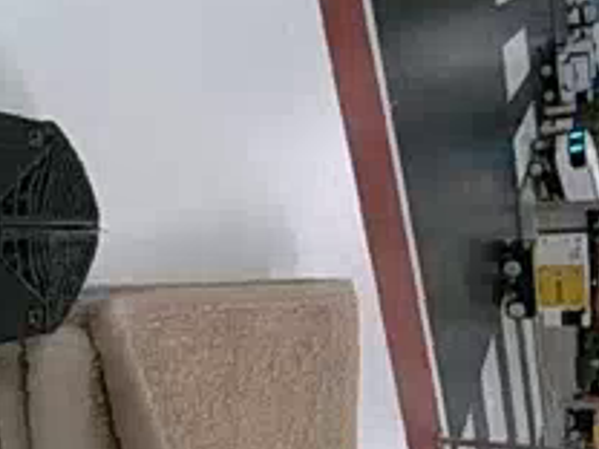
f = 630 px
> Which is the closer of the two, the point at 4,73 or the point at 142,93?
the point at 4,73
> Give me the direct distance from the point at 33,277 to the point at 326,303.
roughly 14.3 centimetres
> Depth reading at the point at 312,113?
roughly 39.6 centimetres
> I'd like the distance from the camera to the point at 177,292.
roughly 22.5 centimetres
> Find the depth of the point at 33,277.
roughly 18.7 centimetres
